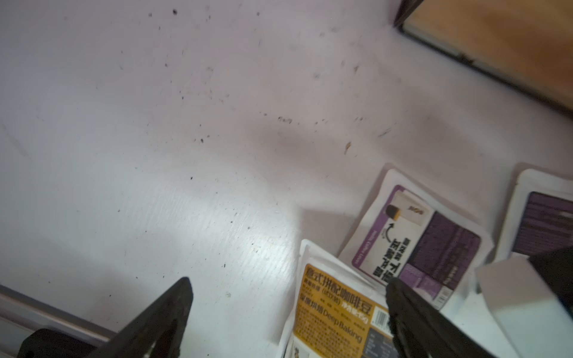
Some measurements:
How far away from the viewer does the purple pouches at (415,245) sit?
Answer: 17.8 centimetres
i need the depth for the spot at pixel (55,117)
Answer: 16.3 centimetres
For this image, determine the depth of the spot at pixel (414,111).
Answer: 17.9 centimetres
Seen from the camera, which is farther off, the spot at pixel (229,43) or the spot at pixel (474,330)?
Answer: the spot at pixel (474,330)
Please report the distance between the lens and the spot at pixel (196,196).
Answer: 17.4 centimetres
